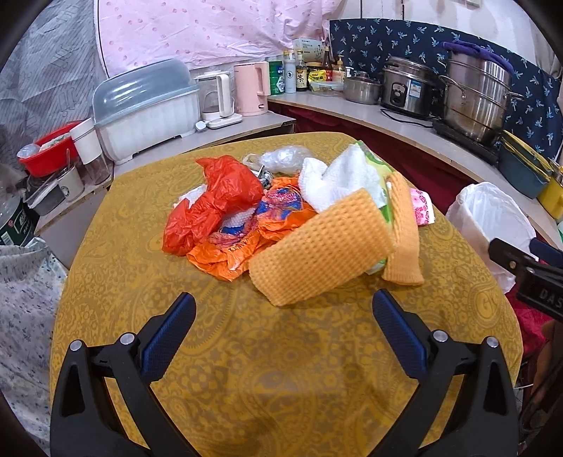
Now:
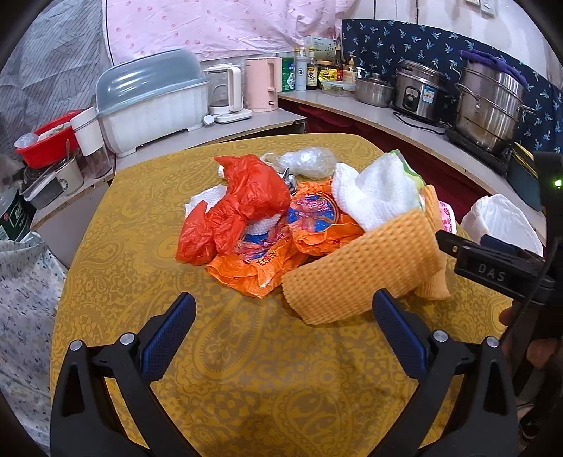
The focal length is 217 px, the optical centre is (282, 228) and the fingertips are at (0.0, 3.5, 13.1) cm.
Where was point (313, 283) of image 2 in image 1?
[272, 264]
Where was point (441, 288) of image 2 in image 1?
[413, 272]
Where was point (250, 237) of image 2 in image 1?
[227, 229]
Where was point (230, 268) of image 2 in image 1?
[207, 256]
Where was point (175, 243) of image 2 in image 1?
[162, 236]
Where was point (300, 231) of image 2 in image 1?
[265, 219]
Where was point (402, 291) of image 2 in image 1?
[357, 271]
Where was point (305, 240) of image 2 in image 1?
[268, 227]
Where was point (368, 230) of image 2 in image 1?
[319, 213]
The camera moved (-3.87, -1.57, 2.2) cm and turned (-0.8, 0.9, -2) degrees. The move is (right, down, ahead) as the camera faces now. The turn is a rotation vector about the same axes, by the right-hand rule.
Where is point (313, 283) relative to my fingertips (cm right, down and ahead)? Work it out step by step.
Same point in image 1: (272, 264)
Lens distortion: small
Corrected for the turn = (272, 264) rotated by (0.8, -0.9, 2) degrees = (267, 260)
Shift in x = 267 - 313 = -46 px
Pixels from centre = 267 - 282 = -15 px
Depth = (focal length · move right - pixels from centre · move ahead) / shift = (217 · (-3.87) - (-15) · 2.2) / (-46) = (-839.79 - (-33)) / (-46) = -806.79 / (-46) = 17.5 cm
Right of the camera ≈ 2.6 cm
Down from the camera ≈ 4.6 cm
Offset = (right, down, depth) - fingertips = (2.6, 4.6, 17.5) - (0.0, 3.5, 13.1) = (2.6, 1.1, 4.4) cm
Between the fingers? no
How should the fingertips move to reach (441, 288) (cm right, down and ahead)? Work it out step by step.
Same point in image 1: (413, 272)
Lens distortion: too large to triangulate
Depth by eye ≈ 19.1 cm
Right of the camera ≈ 18.1 cm
Down from the camera ≈ 6.8 cm
Offset = (right, down, depth) - fingertips = (18.1, 6.8, 19.1) - (0.0, 3.5, 13.1) = (18.1, 3.3, 6.0) cm
Between the fingers? no
